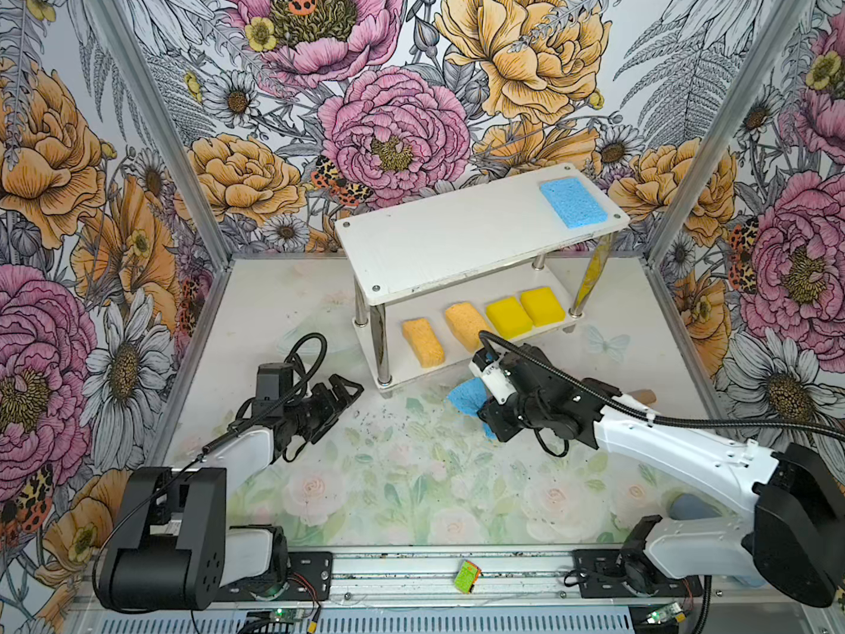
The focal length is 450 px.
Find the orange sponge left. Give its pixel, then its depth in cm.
(419, 332), 96.5 cm
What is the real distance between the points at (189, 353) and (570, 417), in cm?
91.6
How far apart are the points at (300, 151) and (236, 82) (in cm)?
18.4
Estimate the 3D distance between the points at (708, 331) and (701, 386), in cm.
13.3
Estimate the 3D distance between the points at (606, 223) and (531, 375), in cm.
34.7
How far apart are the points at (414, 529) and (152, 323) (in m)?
0.682
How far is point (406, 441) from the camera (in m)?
0.908
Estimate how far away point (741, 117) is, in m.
0.951
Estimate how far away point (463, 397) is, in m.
0.848
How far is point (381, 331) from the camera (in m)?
0.777
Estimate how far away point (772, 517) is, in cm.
41.2
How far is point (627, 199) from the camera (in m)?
1.160
